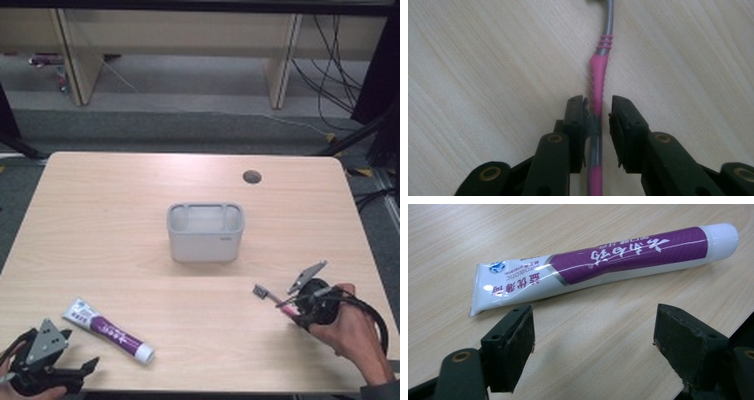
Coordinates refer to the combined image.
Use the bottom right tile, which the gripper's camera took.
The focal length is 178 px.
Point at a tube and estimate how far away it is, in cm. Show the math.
Position in the image: (604, 265)
Endpoints: (473, 290), (737, 232)
Span in the image = sqrt((737 - 473)^2 + (290 - 232)^2) = 270 px
True span ≈ 19.8 cm
Distance from the camera = focal length * true span / span in the image = 178 * 19.8 / 270 = 13.1 cm
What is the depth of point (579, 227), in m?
0.17
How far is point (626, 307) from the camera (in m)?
0.14
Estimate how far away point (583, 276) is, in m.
0.13
